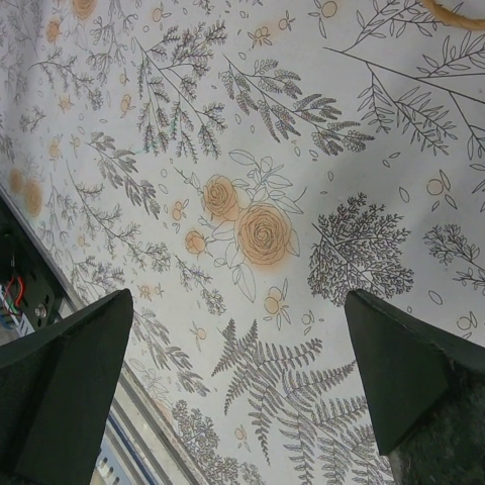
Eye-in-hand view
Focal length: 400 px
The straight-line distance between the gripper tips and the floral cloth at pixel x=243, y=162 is 121mm.
